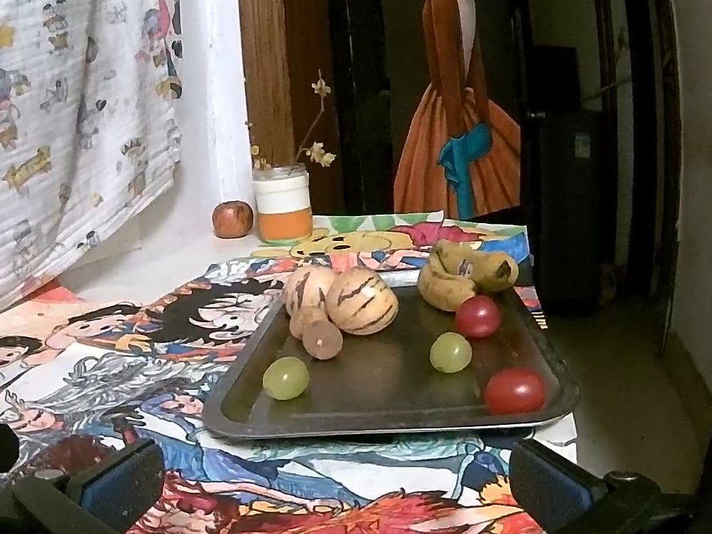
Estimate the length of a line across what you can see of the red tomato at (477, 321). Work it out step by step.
True span ~ 3.1 cm
Edges: (467, 299), (486, 338)
Span in pixels = sqrt((486 - 467)**2 + (338 - 299)**2) = 43 px
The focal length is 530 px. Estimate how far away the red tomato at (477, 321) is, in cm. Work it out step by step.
Distance from the camera = focal length * true span / span in pixels = 530 * 3.1 / 43 = 38.2 cm
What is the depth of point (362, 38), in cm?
100.1
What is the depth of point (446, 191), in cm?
128.4
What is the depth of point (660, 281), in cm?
221.3
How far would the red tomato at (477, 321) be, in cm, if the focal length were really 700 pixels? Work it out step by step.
Distance from the camera = focal length * true span / span in pixels = 700 * 3.1 / 43 = 50.5 cm
